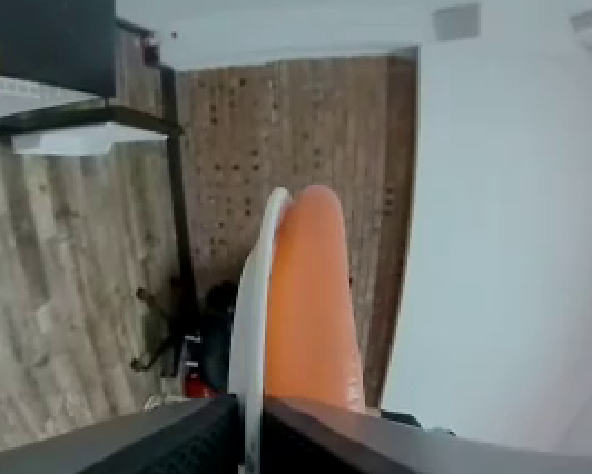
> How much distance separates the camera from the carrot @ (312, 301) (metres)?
0.126m.
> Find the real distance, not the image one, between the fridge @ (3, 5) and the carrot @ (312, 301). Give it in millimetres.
614mm.
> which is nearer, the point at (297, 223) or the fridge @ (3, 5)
The point at (297, 223).
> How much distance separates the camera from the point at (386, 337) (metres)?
2.210m.
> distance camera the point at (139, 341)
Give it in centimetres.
163.0cm.
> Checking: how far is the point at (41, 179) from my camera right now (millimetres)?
941mm.
